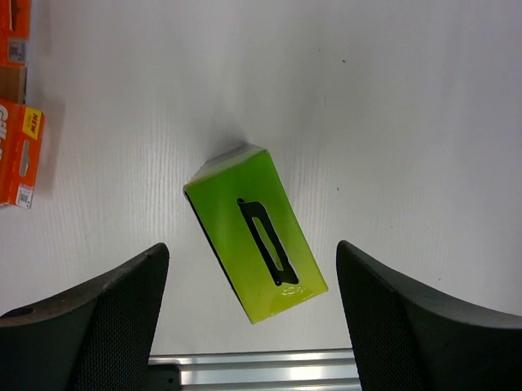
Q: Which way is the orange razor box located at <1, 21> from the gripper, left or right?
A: left
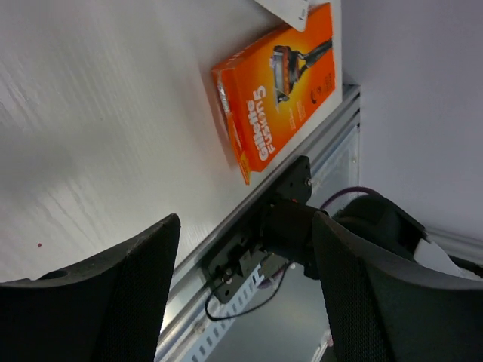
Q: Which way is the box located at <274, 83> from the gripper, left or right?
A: right
